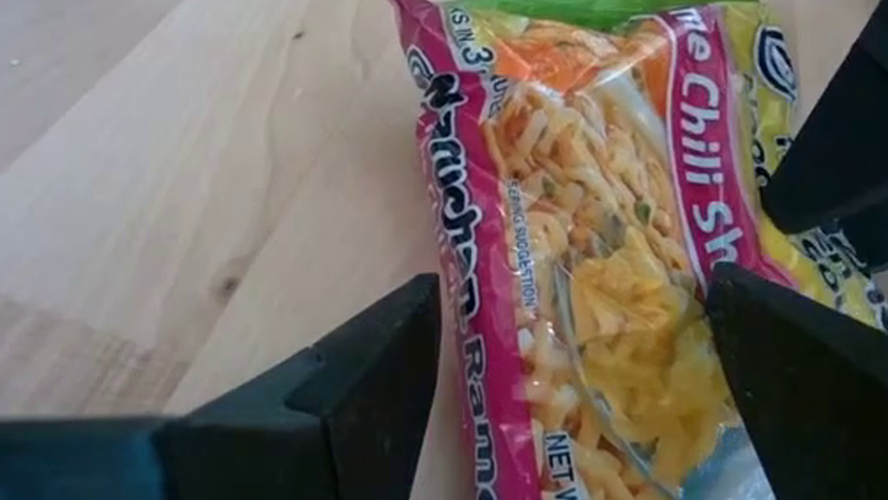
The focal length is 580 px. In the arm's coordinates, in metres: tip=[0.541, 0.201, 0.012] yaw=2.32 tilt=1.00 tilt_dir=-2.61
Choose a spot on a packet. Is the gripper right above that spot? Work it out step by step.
Packet: pixel (590, 156)
Going straight down, the gripper lands at: (573, 306)
Offset right in the image ≈ -0.002 m
Offset up in the image ≈ 0.025 m
Image right, in the arm's axes = (cos(yaw), sin(yaw)) = (cos(2.32), sin(2.32)) = (-0.681, 0.732)
Image up, in the arm's axes = (-sin(yaw), cos(yaw)) = (-0.732, -0.681)
Move = offset right × image right + offset up × image up = -0.002 × (-0.681, 0.732) + 0.025 × (-0.732, -0.681) = (-0.017, -0.018) m
Target = tip + move = (0.541, 0.201) + (-0.017, -0.018) = (0.524, 0.183) m
Length of the move = √((-0.017)² + (-0.018)²) = 0.025 m
Lined up (within 0.02 m)? 0.025 ≥ 0.02, so no
